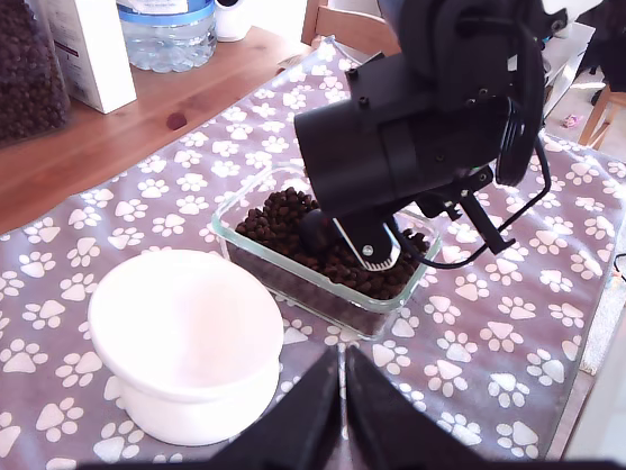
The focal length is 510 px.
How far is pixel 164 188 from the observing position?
1.858ft

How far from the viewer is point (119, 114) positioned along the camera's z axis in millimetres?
674

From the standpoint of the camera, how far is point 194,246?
50.3 centimetres

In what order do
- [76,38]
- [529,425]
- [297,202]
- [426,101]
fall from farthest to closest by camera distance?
1. [76,38]
2. [297,202]
3. [529,425]
4. [426,101]

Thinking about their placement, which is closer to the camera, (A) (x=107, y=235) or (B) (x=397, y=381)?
(B) (x=397, y=381)

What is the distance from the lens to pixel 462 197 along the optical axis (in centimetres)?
36.2

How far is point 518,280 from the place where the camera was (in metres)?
0.49

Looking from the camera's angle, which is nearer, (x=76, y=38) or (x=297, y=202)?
(x=297, y=202)

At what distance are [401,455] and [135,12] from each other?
2.393ft

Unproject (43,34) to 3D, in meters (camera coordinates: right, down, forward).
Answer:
(-0.296, -0.220, 0.576)

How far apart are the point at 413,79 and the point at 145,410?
0.27 meters

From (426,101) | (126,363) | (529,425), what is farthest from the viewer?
(529,425)

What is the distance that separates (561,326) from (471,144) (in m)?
0.27

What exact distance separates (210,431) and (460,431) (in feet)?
0.60

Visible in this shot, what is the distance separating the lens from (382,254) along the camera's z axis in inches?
13.12

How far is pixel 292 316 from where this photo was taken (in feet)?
1.46

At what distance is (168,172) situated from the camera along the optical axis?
0.59 m

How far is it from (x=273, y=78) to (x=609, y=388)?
580 millimetres

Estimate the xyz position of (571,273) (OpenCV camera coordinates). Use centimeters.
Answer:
(25.6, 3.8, 49.9)

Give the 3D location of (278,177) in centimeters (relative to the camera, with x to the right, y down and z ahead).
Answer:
(-3.5, -5.9, 52.0)

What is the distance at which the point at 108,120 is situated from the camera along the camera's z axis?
2.169 ft

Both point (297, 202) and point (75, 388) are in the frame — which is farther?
point (297, 202)

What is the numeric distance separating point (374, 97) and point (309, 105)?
0.47 metres
